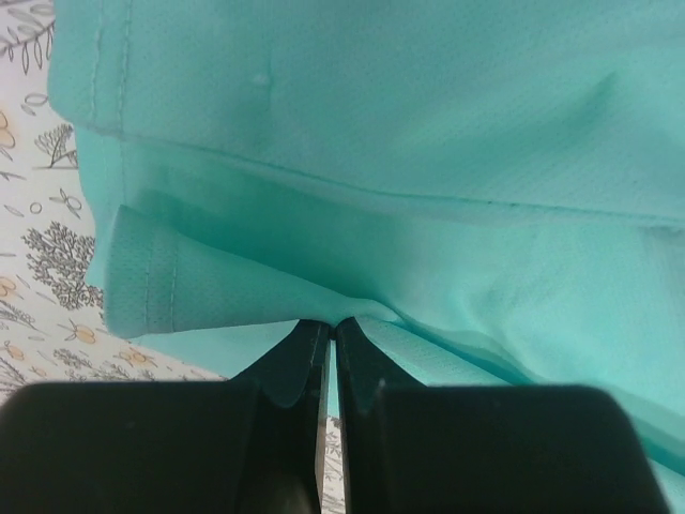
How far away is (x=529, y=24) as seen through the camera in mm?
92

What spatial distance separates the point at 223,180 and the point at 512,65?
0.087 metres

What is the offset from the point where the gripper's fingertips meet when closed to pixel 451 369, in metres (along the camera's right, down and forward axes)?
(0.045, 0.022, 0.006)

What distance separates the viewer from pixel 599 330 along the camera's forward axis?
13.9cm

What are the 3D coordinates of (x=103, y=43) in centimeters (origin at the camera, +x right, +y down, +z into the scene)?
(-6.2, -5.8, 11.1)

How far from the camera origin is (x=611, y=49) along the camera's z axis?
93 mm

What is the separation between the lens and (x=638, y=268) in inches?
4.92

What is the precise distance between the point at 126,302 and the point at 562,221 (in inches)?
5.01

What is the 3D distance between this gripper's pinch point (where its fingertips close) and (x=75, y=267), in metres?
0.119

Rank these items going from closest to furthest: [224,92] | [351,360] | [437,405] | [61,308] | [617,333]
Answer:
[437,405] → [351,360] → [224,92] → [617,333] → [61,308]

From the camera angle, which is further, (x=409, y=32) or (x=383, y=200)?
(x=383, y=200)

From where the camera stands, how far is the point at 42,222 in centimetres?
17.0

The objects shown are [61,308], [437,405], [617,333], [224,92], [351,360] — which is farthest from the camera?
[61,308]

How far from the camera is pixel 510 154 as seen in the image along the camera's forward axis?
110 millimetres

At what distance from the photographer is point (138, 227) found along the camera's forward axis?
0.126m

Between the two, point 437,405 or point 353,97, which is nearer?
point 437,405

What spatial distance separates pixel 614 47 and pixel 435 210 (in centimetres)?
5.6

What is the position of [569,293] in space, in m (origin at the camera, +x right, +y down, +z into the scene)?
(0.075, 0.011, 0.133)

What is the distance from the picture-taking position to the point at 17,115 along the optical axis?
0.453 feet

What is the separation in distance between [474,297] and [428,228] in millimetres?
31

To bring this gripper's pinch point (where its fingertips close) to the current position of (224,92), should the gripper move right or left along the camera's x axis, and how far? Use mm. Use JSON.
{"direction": "left", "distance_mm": 29}

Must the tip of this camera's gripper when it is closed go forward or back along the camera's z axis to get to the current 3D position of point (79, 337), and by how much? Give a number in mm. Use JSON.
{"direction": "forward", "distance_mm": 73}

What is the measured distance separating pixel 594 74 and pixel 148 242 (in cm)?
12.6

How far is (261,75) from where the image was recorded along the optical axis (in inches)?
4.36

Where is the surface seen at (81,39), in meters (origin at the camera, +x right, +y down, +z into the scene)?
(-0.068, -0.060, 0.112)

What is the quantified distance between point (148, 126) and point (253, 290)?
5.7 cm
